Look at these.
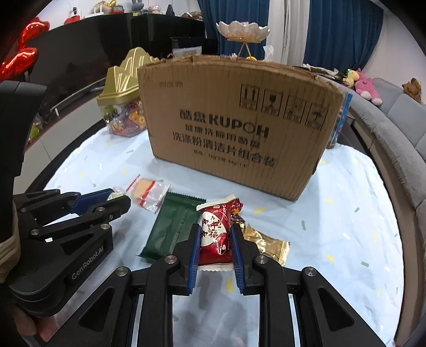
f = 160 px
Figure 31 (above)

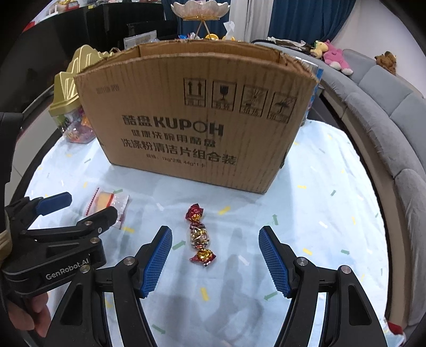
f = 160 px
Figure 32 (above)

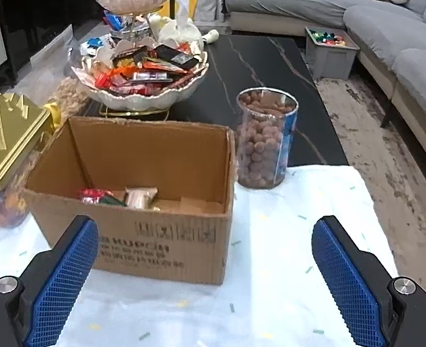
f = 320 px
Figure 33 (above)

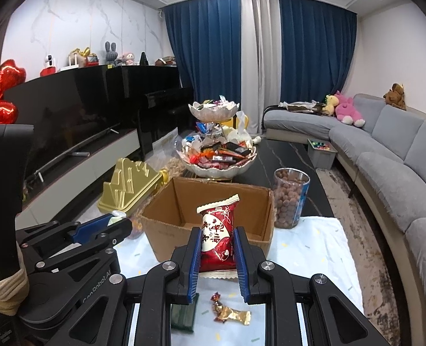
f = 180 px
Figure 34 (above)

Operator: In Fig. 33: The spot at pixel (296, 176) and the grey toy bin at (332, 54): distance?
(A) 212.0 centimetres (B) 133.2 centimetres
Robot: (B) 133.2 centimetres
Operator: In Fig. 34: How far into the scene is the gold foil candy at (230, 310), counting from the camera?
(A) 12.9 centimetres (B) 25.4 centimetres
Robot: (B) 25.4 centimetres
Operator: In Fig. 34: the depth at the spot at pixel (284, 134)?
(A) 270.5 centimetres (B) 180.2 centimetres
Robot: (B) 180.2 centimetres
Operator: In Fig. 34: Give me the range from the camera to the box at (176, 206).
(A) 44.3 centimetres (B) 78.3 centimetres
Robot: (A) 44.3 centimetres
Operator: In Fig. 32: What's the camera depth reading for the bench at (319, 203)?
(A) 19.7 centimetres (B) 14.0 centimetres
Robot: (A) 19.7 centimetres
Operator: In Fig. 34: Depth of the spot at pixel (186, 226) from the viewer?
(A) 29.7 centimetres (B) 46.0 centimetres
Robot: (B) 46.0 centimetres
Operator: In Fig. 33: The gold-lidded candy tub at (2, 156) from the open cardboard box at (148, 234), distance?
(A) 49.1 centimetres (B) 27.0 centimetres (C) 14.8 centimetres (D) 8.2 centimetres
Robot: (B) 27.0 centimetres
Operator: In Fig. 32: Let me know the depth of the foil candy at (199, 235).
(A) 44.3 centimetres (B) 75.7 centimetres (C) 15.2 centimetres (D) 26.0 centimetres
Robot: (C) 15.2 centimetres
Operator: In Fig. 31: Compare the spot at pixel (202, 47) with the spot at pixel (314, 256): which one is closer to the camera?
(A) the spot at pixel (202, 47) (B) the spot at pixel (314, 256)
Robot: (B) the spot at pixel (314, 256)
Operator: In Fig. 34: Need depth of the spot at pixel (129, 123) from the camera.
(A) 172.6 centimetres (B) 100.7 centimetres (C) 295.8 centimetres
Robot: (A) 172.6 centimetres
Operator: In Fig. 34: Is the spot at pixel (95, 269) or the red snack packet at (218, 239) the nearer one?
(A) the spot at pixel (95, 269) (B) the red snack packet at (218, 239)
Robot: (A) the spot at pixel (95, 269)
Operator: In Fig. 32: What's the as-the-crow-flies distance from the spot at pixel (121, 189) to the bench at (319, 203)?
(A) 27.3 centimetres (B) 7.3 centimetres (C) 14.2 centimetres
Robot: (A) 27.3 centimetres
